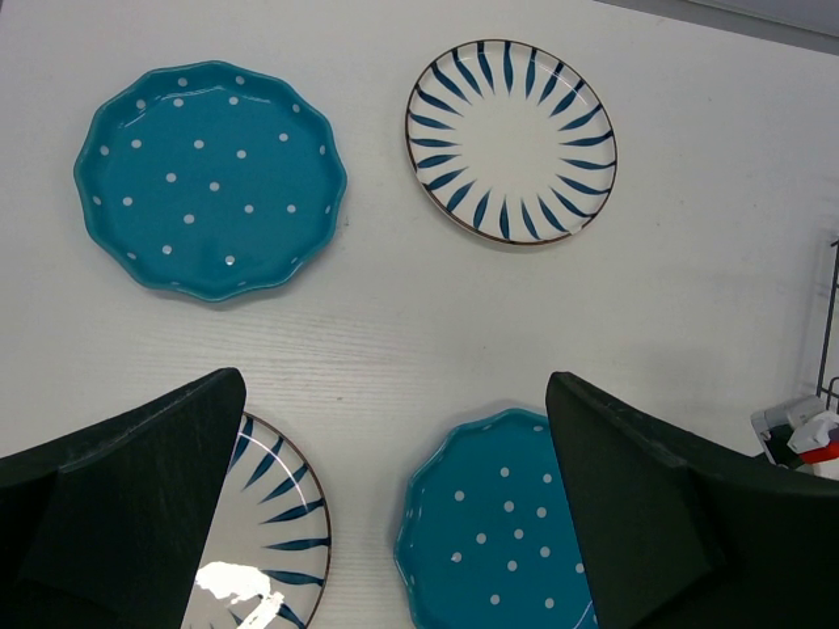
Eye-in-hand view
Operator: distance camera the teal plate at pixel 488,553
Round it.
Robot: Approximately 39 cm
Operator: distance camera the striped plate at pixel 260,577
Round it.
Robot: Approximately 36 cm
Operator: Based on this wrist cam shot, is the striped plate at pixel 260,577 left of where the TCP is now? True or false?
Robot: True
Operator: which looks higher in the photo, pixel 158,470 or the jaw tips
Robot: The jaw tips
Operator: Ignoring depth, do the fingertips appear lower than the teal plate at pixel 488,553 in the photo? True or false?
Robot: False
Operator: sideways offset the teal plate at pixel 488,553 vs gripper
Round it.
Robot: 6 cm right
